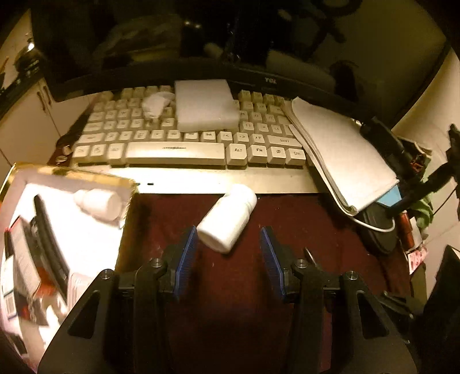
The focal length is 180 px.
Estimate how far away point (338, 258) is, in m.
0.160
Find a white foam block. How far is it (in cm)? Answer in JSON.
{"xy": [205, 105], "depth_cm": 18.2}
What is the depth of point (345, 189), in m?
0.163
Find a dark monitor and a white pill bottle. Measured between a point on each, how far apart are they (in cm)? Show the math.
Dark monitor: at (201, 57), depth ≈ 17.2 cm
White pill bottle: at (228, 219), depth ≈ 13.6 cm
Gap in the image plane ≈ 18.7 cm
Depth gap = 17.2 − 13.6 = 3.6 cm
Straight-line distance = √(gap in the image plane² + depth gap²) = √(18.7² + 3.6²) = 19.0 cm
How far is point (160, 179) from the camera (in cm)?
17.0
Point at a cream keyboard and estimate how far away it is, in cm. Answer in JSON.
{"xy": [186, 150], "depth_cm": 17.0}
